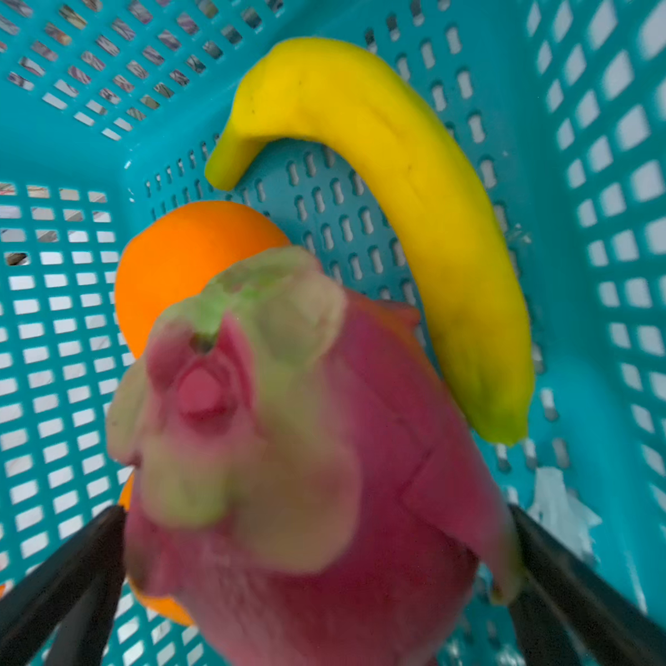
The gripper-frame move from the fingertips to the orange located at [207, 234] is 33 millimetres to the left, 52 millimetres up and 68 millimetres forward.
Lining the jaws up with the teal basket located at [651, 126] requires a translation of 73 millimetres to the right and 85 millimetres up.
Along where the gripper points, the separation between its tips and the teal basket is 24 millimetres.
